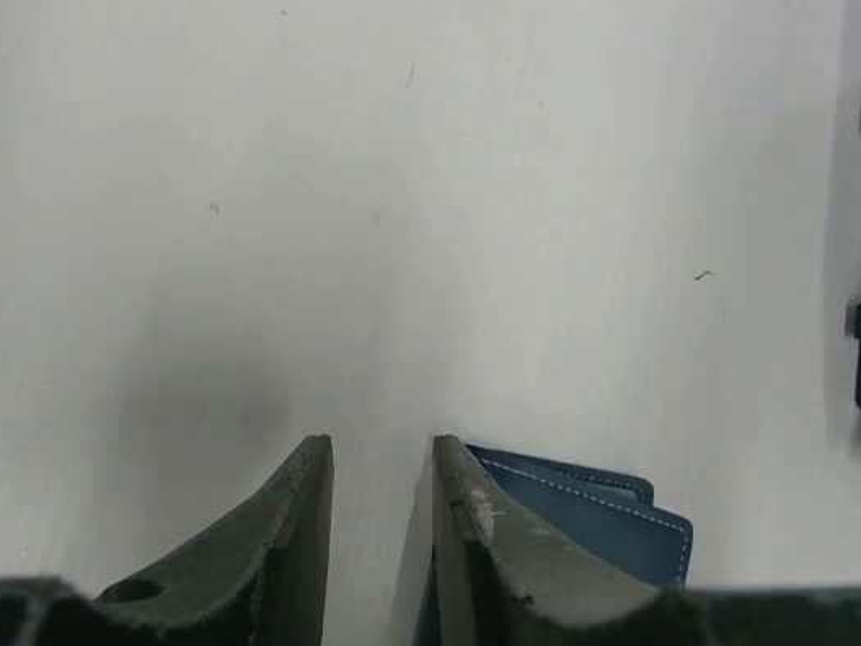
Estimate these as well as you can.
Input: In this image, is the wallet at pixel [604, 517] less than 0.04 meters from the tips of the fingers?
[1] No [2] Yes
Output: [1] No
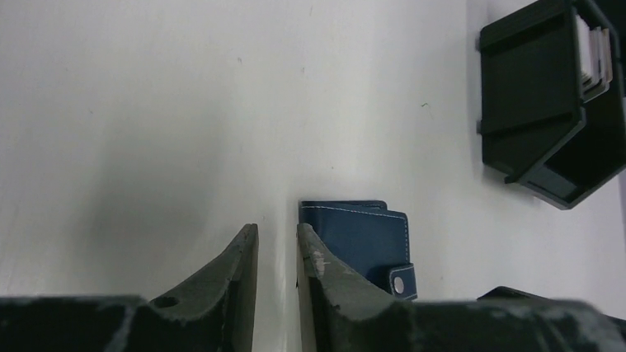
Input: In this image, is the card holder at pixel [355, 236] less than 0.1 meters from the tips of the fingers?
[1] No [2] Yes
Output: [2] Yes
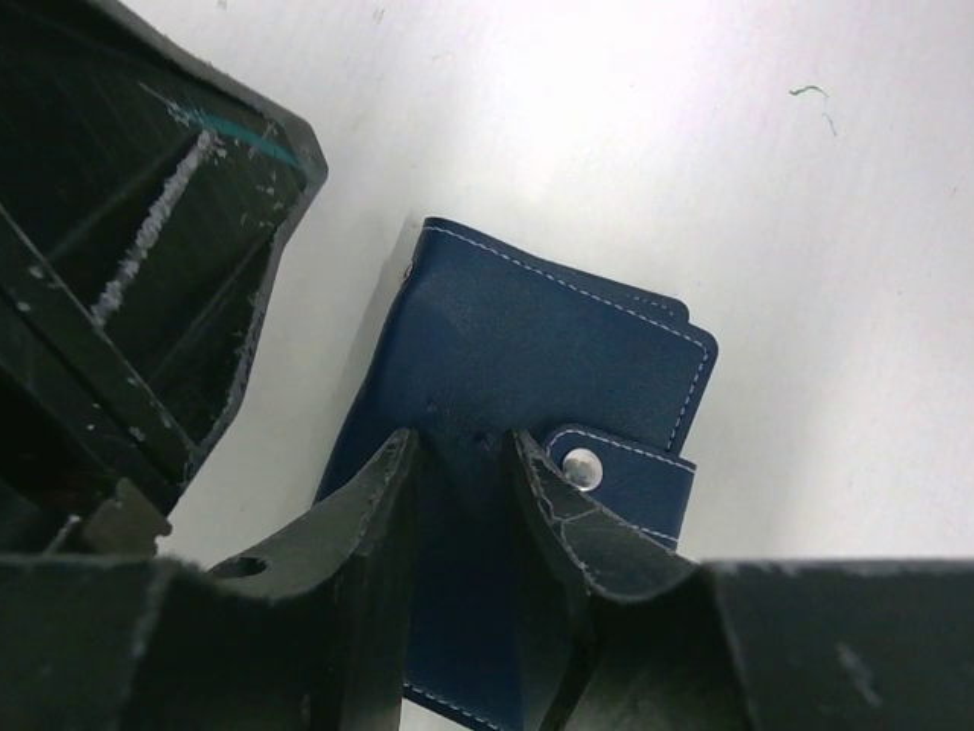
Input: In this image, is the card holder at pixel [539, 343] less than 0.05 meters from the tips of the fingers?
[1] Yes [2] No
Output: [1] Yes
